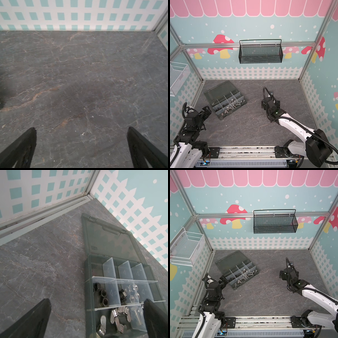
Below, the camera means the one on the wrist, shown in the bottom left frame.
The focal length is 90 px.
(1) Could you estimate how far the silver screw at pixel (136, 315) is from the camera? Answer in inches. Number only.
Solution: 10.7
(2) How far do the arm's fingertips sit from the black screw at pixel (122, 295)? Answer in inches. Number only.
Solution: 8.9
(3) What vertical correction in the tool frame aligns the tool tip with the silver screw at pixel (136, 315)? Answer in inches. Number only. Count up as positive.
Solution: -7.5
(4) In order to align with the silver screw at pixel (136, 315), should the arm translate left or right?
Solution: right
